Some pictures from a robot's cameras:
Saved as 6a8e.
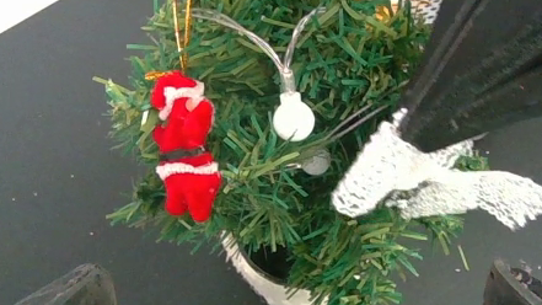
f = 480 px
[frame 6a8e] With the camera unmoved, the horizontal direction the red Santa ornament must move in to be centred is right.
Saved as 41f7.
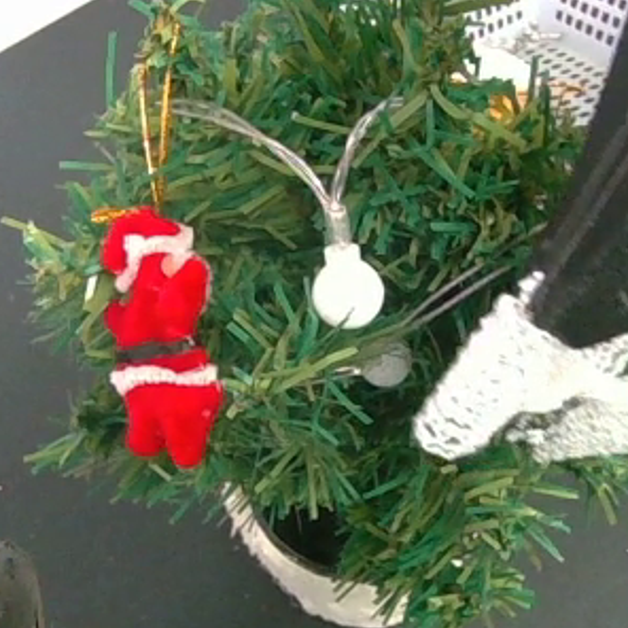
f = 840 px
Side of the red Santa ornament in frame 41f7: left.
